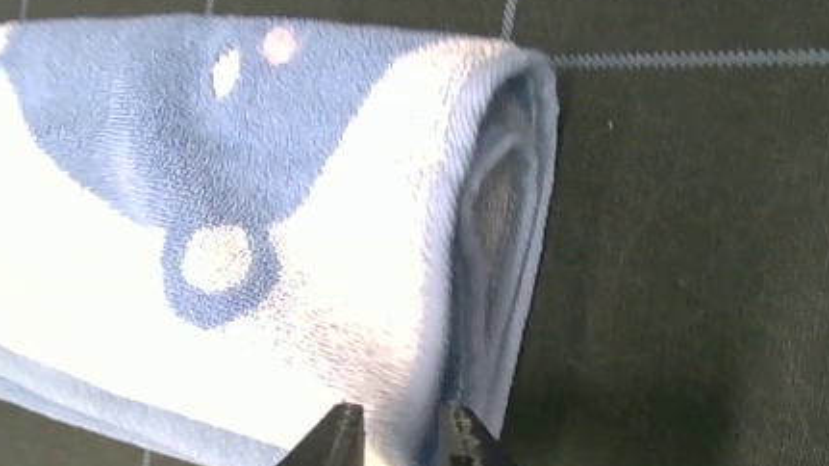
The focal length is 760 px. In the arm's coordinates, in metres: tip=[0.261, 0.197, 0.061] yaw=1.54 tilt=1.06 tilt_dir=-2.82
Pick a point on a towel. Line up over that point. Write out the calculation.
Towel: pixel (241, 224)
Spot straight below the gripper: (446, 428)
Gap right in the image ≈ -0.057 m
Gap up in the image ≈ 0.051 m
Image right, in the arm's axes = (cos(yaw), sin(yaw)) = (cos(1.54), sin(1.54)) = (0.031, 1.000)
Image up, in the arm's axes = (-sin(yaw), cos(yaw)) = (-1.000, 0.031)
Move = gap right × image right + gap up × image up = -0.057 × (0.031, 1.000) + 0.051 × (-1.000, 0.031) = (-0.053, -0.055) m
Goal = tip + move = (0.261, 0.197) + (-0.053, -0.055) = (0.208, 0.142) m
Distance to move = √((-0.053)² + (-0.055)²) = 0.076 m
Lined up before moving (within 0.02 m)? 0.076 ≥ 0.02, so no
